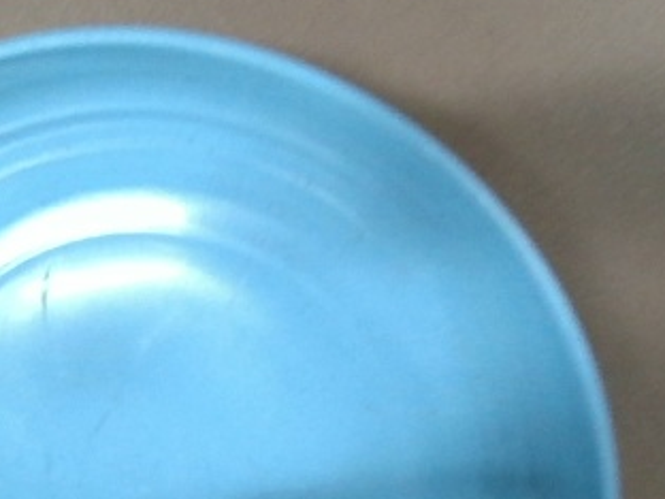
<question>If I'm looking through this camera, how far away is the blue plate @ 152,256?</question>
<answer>0.182 m.</answer>
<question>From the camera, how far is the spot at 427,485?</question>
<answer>0.184 m.</answer>
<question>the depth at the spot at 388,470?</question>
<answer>0.184 m.</answer>
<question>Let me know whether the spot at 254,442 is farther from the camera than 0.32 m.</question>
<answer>No.</answer>
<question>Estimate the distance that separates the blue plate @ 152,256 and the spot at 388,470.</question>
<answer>0.071 m.</answer>
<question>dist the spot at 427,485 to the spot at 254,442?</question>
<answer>0.040 m.</answer>
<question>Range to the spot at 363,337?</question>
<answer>0.182 m.</answer>
